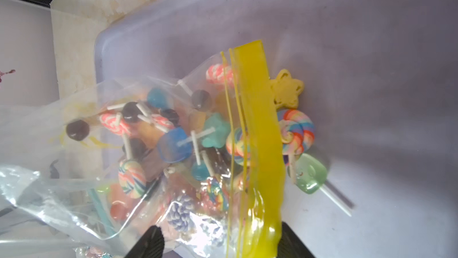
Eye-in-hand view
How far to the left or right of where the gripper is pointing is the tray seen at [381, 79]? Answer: 8.3 cm right
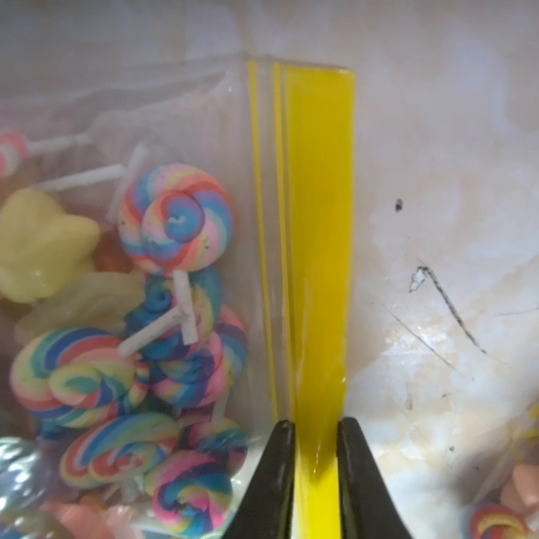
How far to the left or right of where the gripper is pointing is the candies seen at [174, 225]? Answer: 3.3 cm left
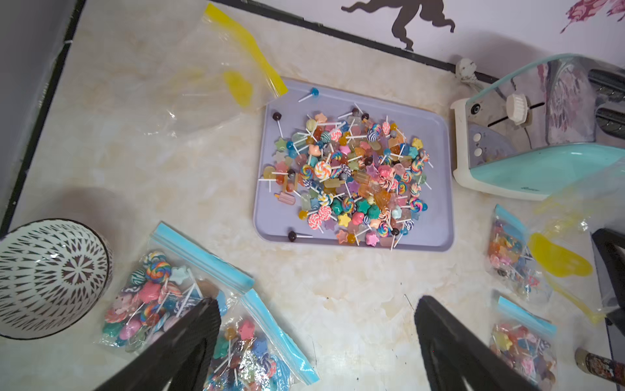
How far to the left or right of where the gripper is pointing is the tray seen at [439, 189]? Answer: 25.1 cm right
